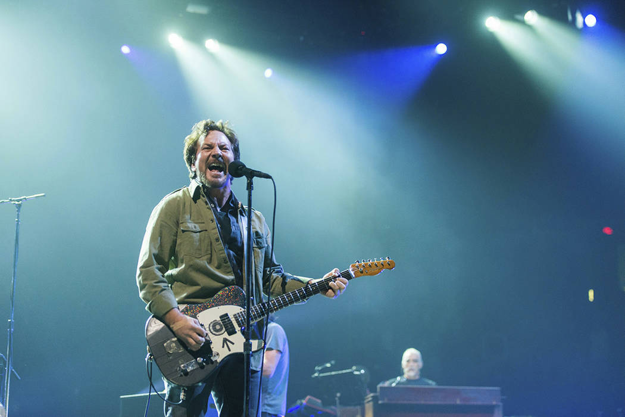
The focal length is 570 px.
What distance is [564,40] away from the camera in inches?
352

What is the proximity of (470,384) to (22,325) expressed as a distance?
7.40m

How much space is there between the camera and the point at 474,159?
34.0ft

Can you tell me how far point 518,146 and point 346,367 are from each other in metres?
4.99

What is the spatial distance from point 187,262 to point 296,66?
6861 mm

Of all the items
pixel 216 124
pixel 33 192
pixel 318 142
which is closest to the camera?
pixel 216 124

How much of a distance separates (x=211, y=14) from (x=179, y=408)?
6701mm

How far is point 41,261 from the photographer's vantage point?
27.7 ft

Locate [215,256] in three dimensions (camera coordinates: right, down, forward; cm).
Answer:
(-54, 27, 317)

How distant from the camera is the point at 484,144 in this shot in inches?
406

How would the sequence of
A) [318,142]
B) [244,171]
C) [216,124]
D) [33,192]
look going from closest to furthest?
1. [244,171]
2. [216,124]
3. [33,192]
4. [318,142]

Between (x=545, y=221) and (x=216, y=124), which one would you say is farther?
(x=545, y=221)

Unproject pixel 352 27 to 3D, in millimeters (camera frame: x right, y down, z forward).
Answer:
(637, -2918, 9133)

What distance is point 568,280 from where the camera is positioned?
10.1m

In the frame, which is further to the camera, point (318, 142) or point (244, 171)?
point (318, 142)

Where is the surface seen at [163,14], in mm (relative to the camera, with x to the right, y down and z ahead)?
(-2132, -2781, 8141)

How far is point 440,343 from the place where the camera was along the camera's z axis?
33.7ft

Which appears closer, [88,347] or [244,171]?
[244,171]

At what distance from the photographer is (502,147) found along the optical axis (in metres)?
10.3

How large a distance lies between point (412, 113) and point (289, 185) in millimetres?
2546

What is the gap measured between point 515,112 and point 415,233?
109 inches

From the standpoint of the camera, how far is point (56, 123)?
27.0 ft

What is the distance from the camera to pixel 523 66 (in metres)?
9.31
